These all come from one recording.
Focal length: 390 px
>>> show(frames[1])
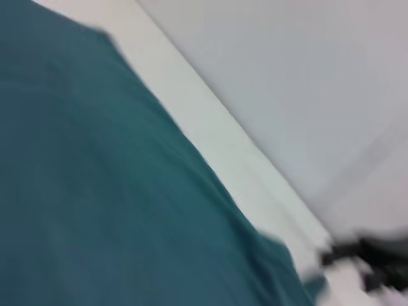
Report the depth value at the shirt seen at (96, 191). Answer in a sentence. The shirt seen at (96, 191) appears at a camera distance of 15in.
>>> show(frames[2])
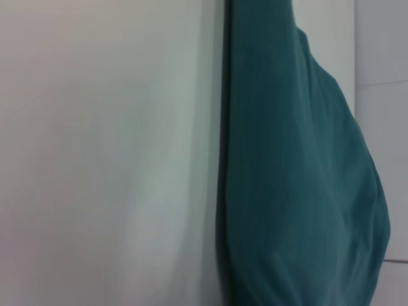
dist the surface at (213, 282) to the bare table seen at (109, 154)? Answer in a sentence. The surface at (213, 282) and the bare table seen at (109, 154) sit about 4in from each other.
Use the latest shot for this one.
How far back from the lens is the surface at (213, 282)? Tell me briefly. The surface at (213, 282) sits 8in from the camera.
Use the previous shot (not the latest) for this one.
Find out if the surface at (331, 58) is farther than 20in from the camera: yes
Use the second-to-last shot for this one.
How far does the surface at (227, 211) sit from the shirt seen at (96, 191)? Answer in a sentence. The shirt seen at (96, 191) and the surface at (227, 211) sit about 9in from each other.
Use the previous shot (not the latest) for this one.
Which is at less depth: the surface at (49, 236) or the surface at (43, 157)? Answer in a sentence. Between the surface at (49, 236) and the surface at (43, 157), the one that comes first in depth is the surface at (49, 236).
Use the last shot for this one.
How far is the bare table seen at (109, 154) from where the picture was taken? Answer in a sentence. The image puts the bare table seen at (109, 154) at a depth of 5in.
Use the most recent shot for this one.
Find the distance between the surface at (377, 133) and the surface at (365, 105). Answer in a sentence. From the surface at (377, 133) to the surface at (365, 105) it is 3in.
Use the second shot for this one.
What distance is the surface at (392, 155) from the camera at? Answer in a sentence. The distance between the lens and the surface at (392, 155) is 31in.
